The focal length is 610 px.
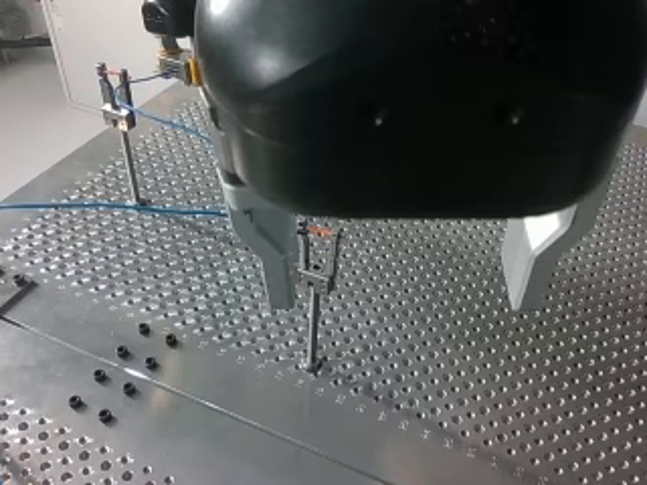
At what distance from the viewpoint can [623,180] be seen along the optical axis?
830 millimetres

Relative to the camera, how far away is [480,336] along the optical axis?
23.83 inches

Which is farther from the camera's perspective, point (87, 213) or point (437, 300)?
point (87, 213)

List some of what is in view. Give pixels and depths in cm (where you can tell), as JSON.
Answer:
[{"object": "clip", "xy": [314, 249]}, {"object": "post", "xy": [314, 322], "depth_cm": 52.9}]

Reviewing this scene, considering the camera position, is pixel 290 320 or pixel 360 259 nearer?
pixel 290 320

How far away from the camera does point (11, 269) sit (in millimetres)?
638

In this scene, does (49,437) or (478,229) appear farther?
(478,229)

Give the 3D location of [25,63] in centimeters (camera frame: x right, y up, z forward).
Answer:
(-113.3, 68.1, 243.0)

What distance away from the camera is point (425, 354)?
1.916 feet

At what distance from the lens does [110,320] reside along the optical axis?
0.60 m

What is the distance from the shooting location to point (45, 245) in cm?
67.1

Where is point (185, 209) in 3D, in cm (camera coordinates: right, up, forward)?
(-16.1, 3.9, 72.9)

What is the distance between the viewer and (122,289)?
0.63m

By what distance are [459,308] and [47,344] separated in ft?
1.30

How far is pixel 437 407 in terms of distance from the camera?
0.54 m

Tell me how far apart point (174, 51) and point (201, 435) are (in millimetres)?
415

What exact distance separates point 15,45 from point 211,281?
2.11m

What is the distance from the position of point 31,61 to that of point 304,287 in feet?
7.33
